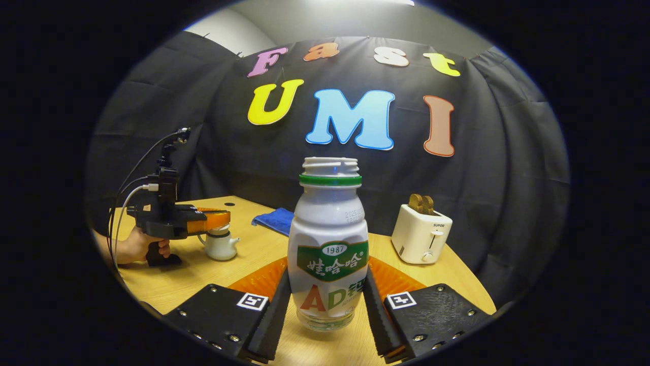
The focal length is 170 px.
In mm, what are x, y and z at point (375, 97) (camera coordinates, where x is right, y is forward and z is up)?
(202, 553, 416)

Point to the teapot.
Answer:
(220, 246)

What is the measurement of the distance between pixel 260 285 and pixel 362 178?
569 millimetres

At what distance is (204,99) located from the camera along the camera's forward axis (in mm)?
652

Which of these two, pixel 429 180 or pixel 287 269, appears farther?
pixel 429 180

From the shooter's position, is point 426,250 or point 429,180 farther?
point 429,180

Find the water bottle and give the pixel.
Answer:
(329, 244)

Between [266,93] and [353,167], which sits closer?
[353,167]

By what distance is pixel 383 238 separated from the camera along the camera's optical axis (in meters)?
0.591

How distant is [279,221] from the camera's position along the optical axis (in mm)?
541

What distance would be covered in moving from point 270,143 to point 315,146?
229 millimetres

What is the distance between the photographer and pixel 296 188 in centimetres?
69.4

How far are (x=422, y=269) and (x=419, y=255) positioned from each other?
0.197ft

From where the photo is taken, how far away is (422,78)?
0.482 m

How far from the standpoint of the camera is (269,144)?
0.709 meters

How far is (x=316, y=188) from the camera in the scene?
89mm

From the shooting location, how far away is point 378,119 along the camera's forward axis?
55.9 centimetres

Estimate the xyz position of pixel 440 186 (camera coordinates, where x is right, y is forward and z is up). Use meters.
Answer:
(0.457, 0.535, 0.003)

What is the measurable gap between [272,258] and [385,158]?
21.02 inches
